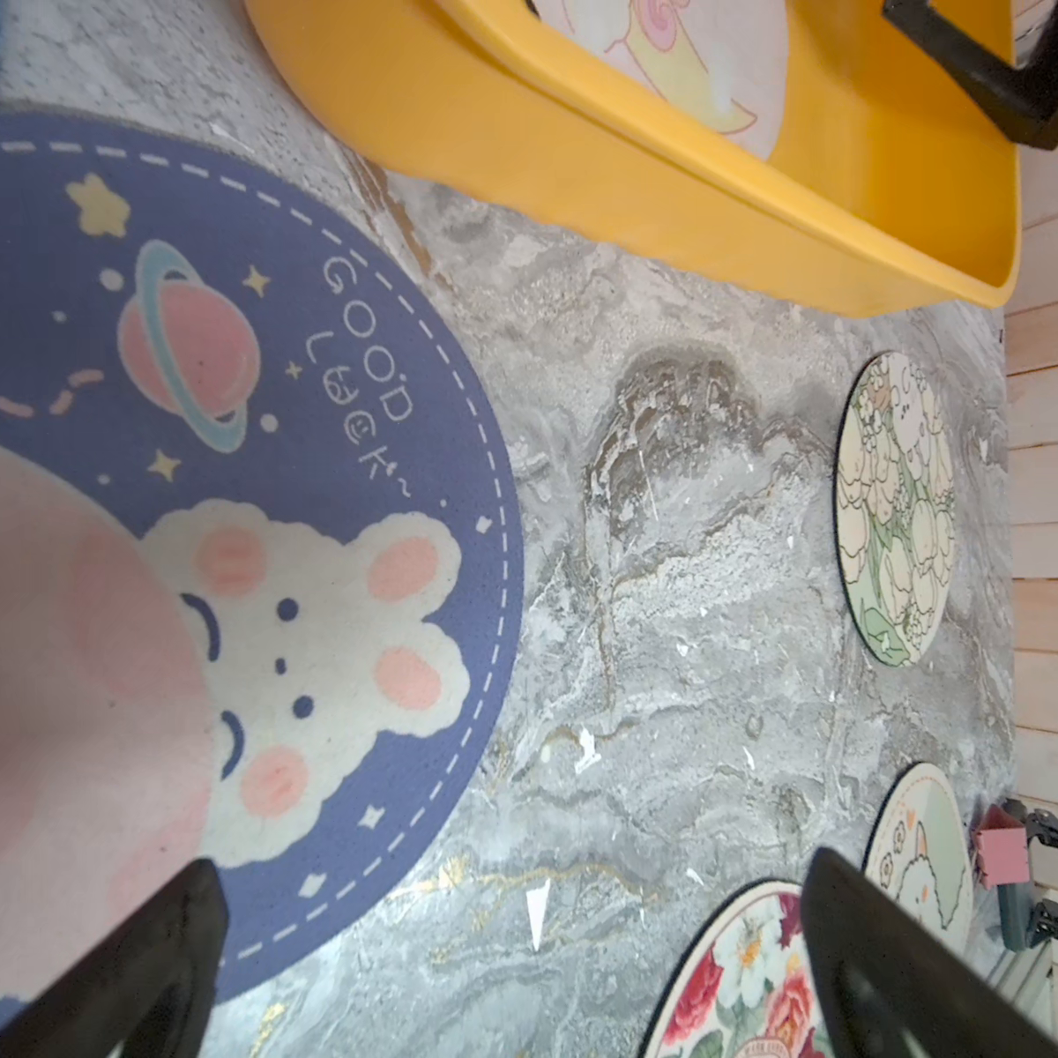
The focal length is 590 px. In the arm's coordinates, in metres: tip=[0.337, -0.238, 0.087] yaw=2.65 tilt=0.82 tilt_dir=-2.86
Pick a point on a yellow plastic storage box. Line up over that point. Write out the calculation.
Yellow plastic storage box: pixel (713, 214)
Spot straight below the gripper: (344, 768)
Error right in the image ≈ 0.086 m
Error up in the image ≈ 0.142 m
Image right, in the arm's axes = (cos(yaw), sin(yaw)) = (cos(2.65), sin(2.65)) = (-0.882, 0.472)
Image up, in the arm's axes = (-sin(yaw), cos(yaw)) = (-0.472, -0.882)
Move = error right × image right + error up × image up = 0.086 × (-0.882, 0.472) + 0.142 × (-0.472, -0.882) = (-0.143, -0.085) m
Target = tip + move = (0.337, -0.238) + (-0.143, -0.085) = (0.194, -0.323) m
Distance to move = √((-0.143)² + (-0.085)²) = 0.166 m
Lined up before the move (within 0.02 m)? 0.166 ≥ 0.02, so no
